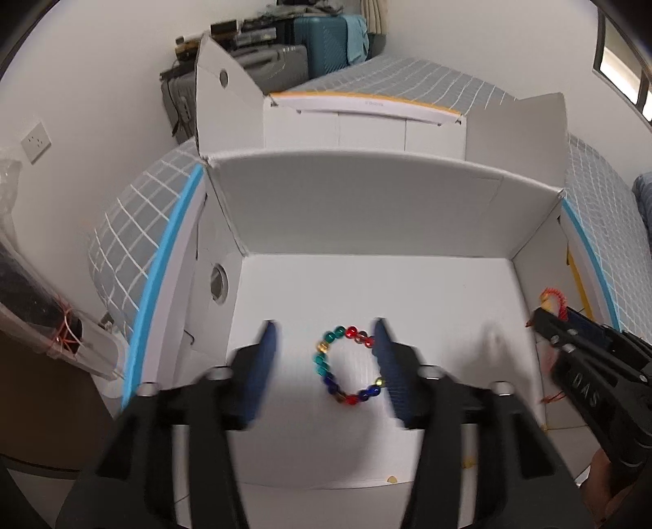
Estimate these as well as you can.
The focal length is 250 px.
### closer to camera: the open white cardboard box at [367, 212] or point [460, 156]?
the open white cardboard box at [367, 212]

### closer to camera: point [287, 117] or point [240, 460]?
point [240, 460]

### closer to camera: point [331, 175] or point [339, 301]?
point [331, 175]

